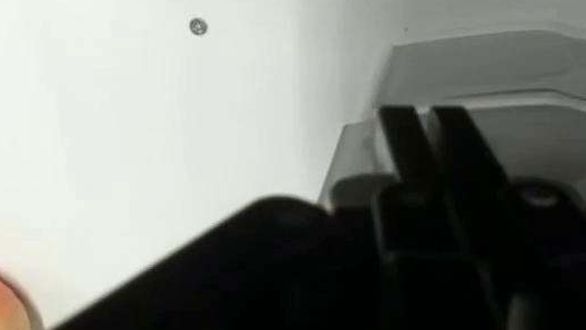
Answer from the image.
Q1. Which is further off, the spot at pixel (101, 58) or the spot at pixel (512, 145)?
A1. The spot at pixel (101, 58)

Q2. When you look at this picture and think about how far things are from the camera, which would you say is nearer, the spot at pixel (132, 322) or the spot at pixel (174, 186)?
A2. The spot at pixel (132, 322)

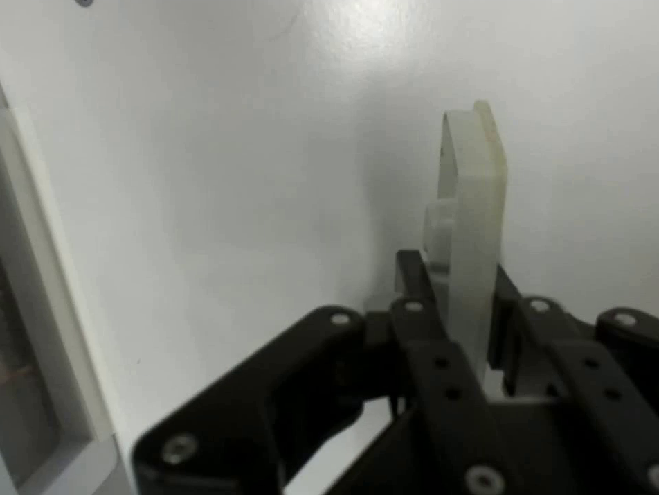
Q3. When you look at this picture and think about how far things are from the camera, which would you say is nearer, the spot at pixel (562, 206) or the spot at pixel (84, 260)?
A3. The spot at pixel (562, 206)

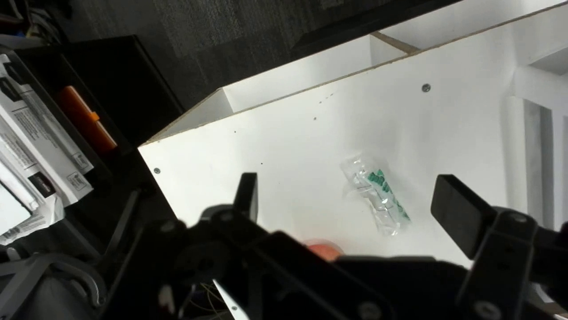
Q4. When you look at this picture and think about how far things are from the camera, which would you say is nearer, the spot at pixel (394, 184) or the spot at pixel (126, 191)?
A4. The spot at pixel (394, 184)

